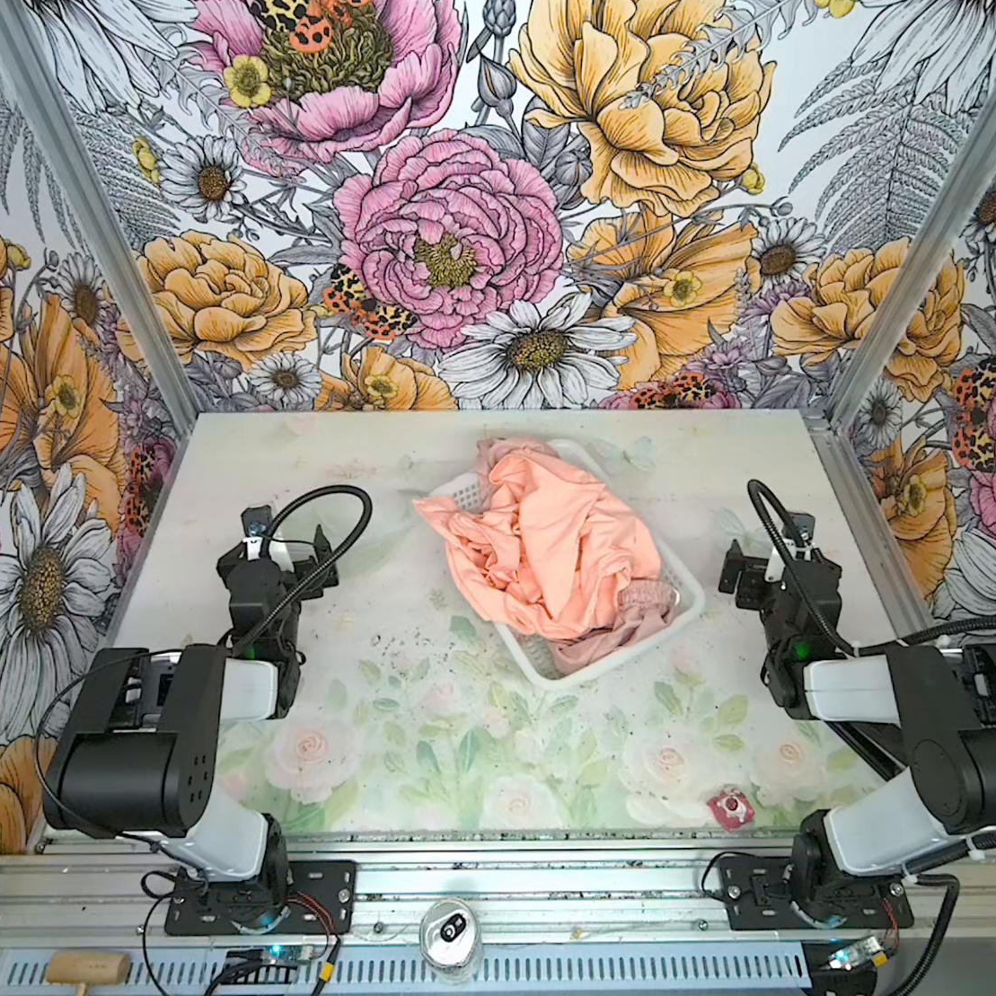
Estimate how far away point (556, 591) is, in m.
0.87
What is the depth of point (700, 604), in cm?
88.1
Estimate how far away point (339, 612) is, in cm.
98.7
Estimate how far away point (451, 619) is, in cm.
97.7
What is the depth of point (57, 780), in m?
0.45
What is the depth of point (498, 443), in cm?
99.4
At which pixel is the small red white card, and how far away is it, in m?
(731, 808), 0.764 m
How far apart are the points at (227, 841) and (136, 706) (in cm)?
15.9
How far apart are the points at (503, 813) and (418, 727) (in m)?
0.15
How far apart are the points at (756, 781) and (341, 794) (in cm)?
50.9
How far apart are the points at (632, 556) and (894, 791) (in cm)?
38.8
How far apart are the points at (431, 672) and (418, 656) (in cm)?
3.1
